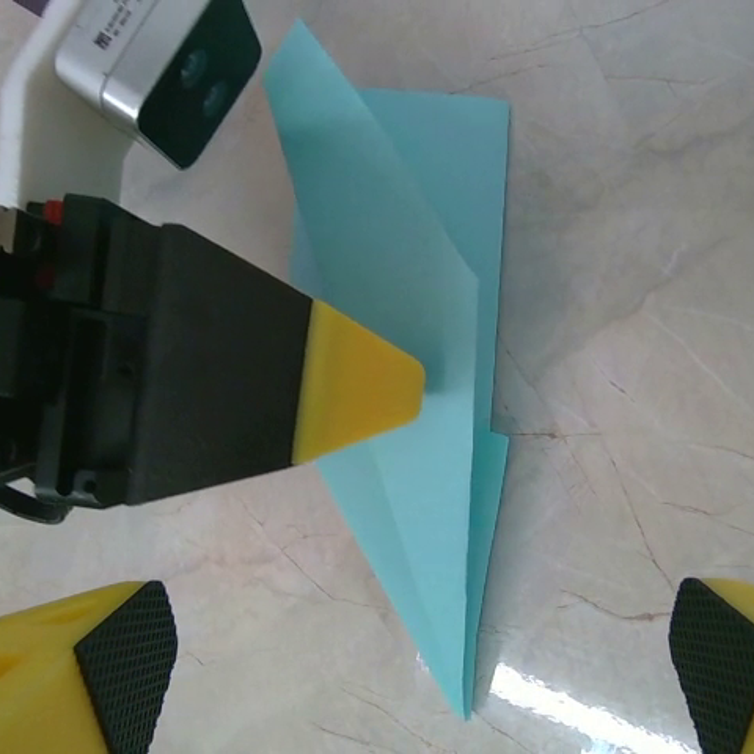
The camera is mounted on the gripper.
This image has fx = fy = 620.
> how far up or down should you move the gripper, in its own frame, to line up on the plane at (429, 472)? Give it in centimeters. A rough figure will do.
down by 3 cm
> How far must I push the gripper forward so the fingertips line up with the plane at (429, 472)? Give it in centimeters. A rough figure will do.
around 9 cm
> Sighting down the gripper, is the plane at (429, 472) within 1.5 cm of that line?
no
